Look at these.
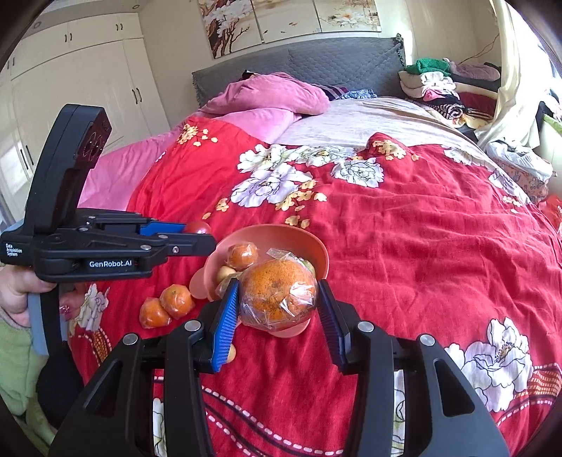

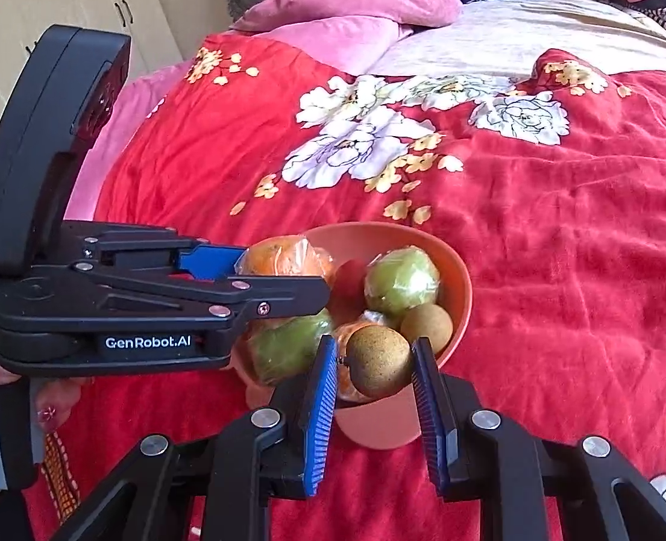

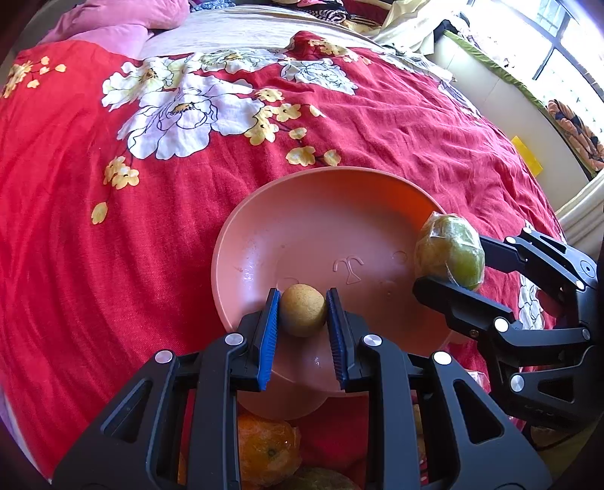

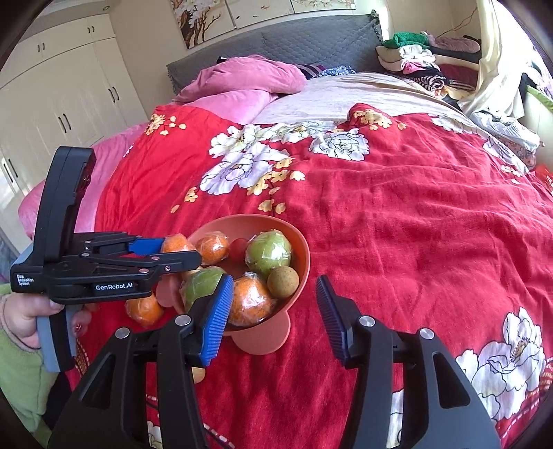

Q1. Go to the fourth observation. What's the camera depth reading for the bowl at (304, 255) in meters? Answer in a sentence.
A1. The camera depth at the bowl at (304, 255) is 0.179 m.

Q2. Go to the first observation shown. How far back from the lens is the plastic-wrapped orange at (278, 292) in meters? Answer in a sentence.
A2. Along the camera's viewing axis, the plastic-wrapped orange at (278, 292) is 0.100 m out.

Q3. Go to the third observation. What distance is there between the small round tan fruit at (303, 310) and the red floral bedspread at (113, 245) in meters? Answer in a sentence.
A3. Between the small round tan fruit at (303, 310) and the red floral bedspread at (113, 245), the distance is 0.124 m.

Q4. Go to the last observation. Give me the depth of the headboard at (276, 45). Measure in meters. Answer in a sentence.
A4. The distance from the camera to the headboard at (276, 45) is 1.367 m.

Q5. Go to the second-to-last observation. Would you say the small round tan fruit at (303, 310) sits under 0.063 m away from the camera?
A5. No.

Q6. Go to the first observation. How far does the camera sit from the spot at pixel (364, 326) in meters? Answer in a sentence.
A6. From where the picture was taken, the spot at pixel (364, 326) is about 0.074 m away.

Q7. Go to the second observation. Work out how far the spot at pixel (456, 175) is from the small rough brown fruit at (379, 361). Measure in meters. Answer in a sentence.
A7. distance from the spot at pixel (456, 175) to the small rough brown fruit at (379, 361) is roughly 0.202 m

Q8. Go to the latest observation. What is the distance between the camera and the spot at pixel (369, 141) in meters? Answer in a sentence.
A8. The spot at pixel (369, 141) sits 0.316 m from the camera.

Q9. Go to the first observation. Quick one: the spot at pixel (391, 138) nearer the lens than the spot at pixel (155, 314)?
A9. No.

